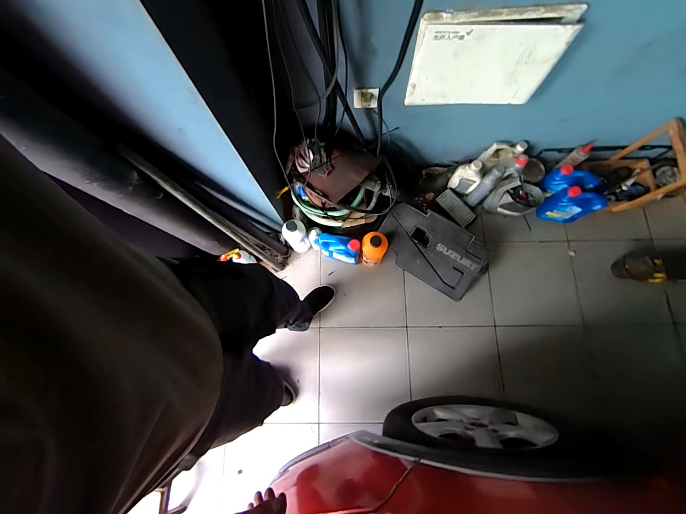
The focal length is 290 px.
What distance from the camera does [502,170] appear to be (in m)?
1.222

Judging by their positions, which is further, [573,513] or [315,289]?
[315,289]

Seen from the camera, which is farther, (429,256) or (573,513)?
(429,256)

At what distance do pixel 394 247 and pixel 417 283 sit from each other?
7.74 inches

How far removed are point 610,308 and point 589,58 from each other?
1.006 m

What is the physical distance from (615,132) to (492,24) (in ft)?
2.625

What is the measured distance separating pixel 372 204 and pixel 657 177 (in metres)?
1.317

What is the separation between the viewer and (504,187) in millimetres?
1234

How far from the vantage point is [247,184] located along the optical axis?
996mm

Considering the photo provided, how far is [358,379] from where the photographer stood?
1.329m

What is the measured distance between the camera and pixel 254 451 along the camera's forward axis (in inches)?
54.38

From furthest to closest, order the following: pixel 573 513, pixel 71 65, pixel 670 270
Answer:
pixel 670 270, pixel 573 513, pixel 71 65

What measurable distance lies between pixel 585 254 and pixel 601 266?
78mm

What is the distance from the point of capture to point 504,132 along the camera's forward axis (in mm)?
1191

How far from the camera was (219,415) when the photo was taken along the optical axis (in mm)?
535

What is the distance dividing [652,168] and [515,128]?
73.8 centimetres

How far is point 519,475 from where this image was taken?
576mm

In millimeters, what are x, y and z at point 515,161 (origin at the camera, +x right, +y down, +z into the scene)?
(731, -406, 1235)

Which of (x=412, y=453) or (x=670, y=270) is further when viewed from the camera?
(x=670, y=270)

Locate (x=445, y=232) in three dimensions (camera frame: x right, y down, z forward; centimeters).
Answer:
(45.2, -10.8, 128.4)

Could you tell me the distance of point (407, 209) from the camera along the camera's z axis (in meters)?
1.324

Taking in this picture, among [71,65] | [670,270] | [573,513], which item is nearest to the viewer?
[71,65]

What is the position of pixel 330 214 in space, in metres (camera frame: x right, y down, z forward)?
(-0.049, -0.172, 1.178)
